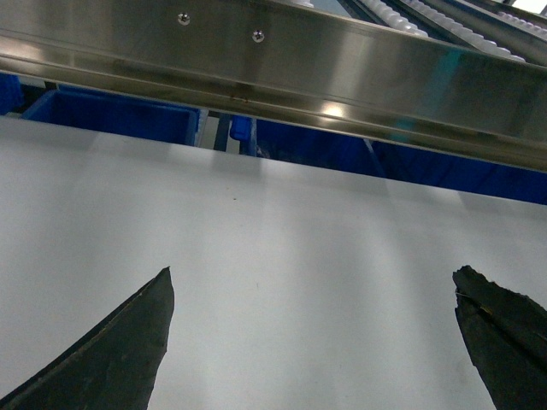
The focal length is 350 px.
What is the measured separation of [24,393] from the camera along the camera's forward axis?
0.192 feet

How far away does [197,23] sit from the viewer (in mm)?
260

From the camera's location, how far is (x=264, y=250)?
0.329m

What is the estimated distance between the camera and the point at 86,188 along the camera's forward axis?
326mm

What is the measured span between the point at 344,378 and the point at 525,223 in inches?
13.80

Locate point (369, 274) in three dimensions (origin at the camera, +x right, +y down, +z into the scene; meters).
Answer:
(0.087, 0.060, 0.342)

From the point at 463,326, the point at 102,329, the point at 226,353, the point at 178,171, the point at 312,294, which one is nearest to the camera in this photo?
the point at 102,329

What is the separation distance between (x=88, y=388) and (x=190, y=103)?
28.1 centimetres

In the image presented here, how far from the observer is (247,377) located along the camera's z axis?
0.830 ft

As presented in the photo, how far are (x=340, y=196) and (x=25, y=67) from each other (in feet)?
1.049

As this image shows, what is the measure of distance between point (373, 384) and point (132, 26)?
334 mm

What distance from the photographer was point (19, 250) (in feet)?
0.901

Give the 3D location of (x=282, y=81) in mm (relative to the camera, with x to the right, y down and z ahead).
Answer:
(1, -116, 299)

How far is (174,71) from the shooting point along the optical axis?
0.285 metres

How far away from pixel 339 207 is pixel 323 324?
143 mm

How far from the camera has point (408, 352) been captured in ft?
0.975

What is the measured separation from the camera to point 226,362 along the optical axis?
0.840 feet

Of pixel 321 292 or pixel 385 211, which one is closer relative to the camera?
pixel 321 292

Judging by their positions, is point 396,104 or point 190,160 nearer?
point 396,104

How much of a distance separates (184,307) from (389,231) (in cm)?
23.4

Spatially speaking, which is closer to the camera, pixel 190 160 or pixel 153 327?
pixel 153 327

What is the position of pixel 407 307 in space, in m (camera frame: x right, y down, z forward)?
(0.119, 0.088, 0.327)

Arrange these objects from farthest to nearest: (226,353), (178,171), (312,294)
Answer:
(178,171)
(312,294)
(226,353)
